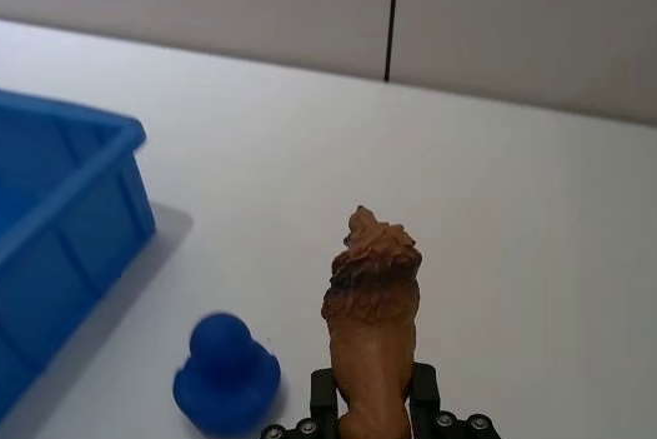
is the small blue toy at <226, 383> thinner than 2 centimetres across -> nope
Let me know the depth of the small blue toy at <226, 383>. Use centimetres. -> 20.8
